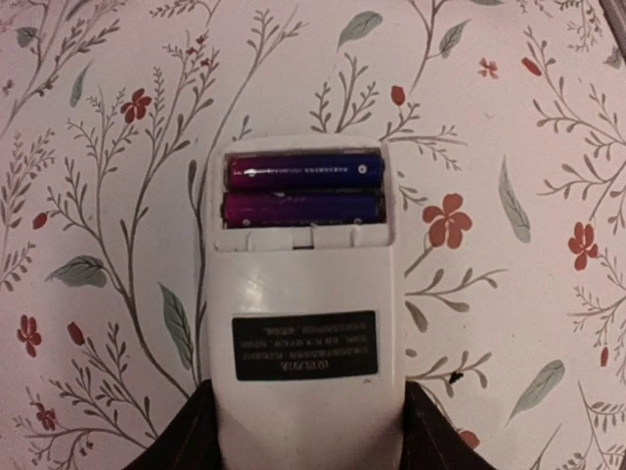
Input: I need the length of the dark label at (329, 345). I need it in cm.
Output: 3.6 cm
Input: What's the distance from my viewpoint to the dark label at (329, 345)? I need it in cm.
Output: 8.1 cm
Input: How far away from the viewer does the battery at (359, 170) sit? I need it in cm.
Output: 9.0 cm
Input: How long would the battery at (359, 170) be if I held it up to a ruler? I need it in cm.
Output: 4.4 cm
